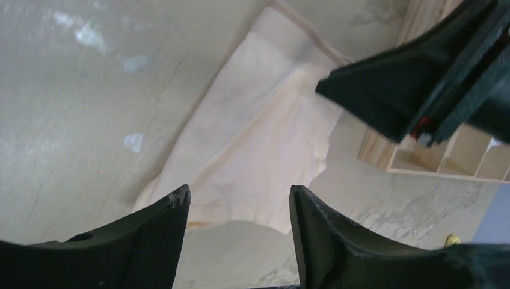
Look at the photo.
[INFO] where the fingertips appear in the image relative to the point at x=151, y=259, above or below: above
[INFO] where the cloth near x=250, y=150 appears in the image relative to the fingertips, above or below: above
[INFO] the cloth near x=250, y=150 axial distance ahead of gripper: 11.1 centimeters
